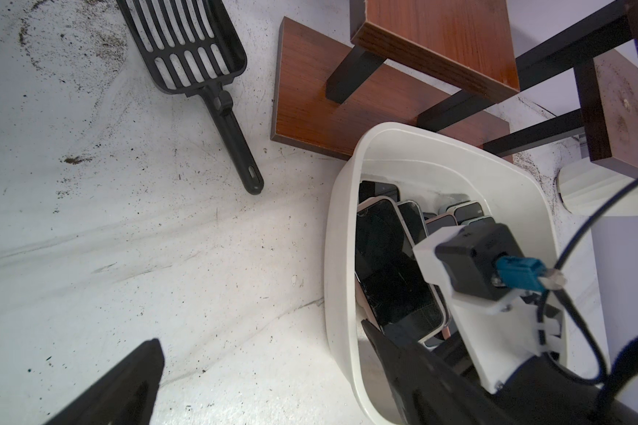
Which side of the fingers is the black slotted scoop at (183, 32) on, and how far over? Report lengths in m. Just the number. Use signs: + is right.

-0.107

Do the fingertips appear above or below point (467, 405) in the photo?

above

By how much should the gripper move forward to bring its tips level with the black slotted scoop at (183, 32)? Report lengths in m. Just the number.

0.254

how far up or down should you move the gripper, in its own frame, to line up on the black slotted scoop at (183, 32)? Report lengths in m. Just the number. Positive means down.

-0.133

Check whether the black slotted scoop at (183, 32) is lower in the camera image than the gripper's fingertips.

no

